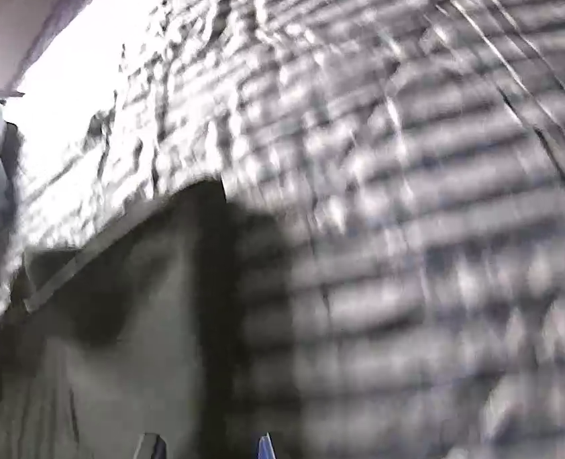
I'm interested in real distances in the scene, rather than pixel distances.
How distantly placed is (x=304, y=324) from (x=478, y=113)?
0.380ft

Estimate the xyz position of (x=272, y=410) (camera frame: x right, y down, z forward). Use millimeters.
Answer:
(-3, 69, 148)

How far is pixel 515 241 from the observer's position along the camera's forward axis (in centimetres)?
12.8

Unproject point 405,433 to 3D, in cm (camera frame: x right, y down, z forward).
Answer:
(4.4, 6.4, 12.0)

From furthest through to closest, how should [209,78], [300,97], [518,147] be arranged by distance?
1. [209,78]
2. [300,97]
3. [518,147]

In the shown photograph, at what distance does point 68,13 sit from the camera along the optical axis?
830 millimetres

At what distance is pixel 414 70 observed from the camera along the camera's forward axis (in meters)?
0.182

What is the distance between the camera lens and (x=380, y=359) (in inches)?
5.46

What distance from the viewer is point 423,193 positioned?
0.156 metres

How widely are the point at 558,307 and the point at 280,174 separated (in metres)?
0.136

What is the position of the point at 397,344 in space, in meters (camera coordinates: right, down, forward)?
(0.042, 0.038, 0.137)

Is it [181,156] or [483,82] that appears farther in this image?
[181,156]

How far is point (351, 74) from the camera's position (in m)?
0.203

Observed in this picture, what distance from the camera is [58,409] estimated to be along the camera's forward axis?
21.1 cm

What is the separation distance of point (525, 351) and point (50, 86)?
685 millimetres

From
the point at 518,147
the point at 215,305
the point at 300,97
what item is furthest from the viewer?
the point at 300,97

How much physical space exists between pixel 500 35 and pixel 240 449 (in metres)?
0.222

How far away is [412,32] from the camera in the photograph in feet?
0.629

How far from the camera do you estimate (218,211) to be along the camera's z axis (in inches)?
7.66

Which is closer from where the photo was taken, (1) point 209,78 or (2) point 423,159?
(2) point 423,159

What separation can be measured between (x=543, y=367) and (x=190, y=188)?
16.1 cm

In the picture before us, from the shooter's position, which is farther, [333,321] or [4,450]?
[4,450]

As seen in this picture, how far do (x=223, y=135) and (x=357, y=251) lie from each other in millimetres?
119
